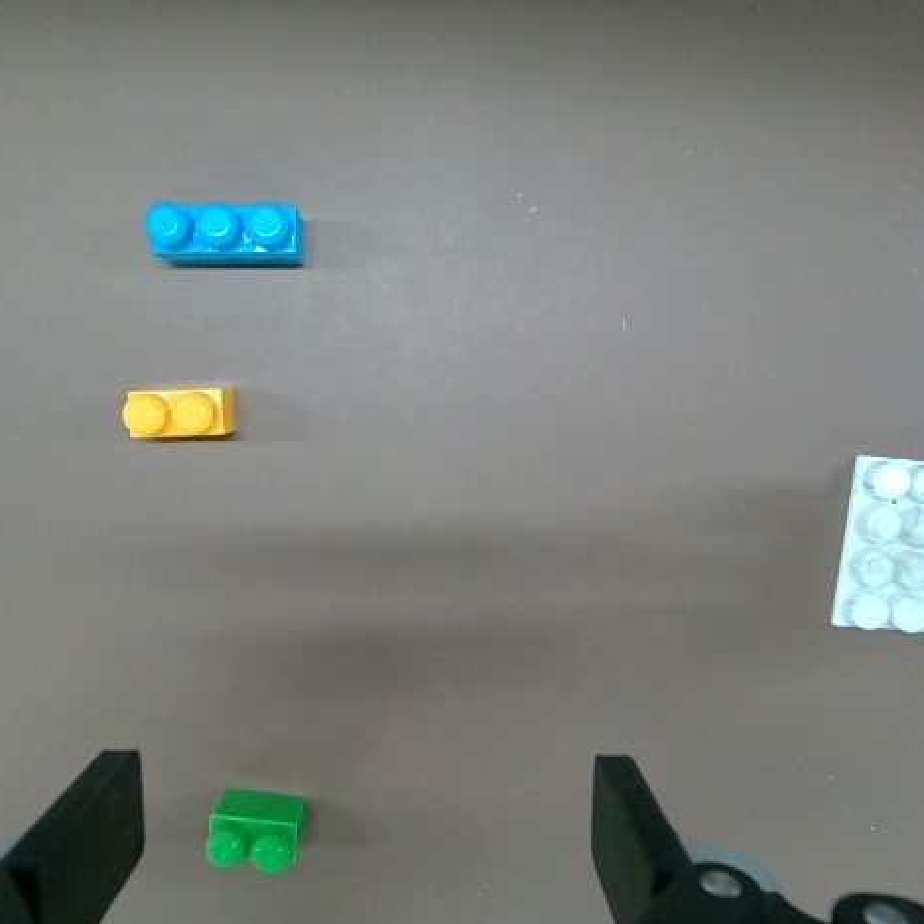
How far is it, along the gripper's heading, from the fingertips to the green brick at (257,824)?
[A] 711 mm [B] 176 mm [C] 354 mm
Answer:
[C] 354 mm
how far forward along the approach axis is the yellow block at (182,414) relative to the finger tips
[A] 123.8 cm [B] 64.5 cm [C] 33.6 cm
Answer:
[C] 33.6 cm
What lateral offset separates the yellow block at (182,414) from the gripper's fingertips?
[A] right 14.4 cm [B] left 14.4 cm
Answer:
[B] left 14.4 cm
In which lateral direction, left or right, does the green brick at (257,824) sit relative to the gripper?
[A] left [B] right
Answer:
[A] left
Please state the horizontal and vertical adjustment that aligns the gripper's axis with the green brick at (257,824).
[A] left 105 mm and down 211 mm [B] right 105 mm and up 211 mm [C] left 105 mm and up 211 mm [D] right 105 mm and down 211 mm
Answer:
[A] left 105 mm and down 211 mm
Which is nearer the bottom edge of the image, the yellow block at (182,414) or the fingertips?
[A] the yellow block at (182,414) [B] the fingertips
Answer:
[B] the fingertips
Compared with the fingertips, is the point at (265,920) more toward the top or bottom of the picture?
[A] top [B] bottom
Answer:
[B] bottom
